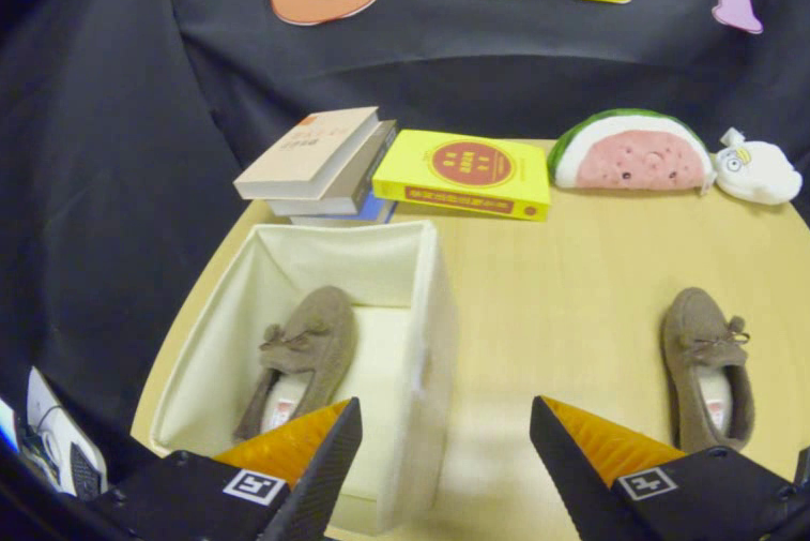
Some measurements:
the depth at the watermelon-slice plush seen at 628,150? approximately 483mm
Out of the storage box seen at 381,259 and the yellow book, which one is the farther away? the yellow book
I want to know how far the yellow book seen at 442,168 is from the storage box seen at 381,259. approximately 268mm
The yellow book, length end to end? approximately 265mm
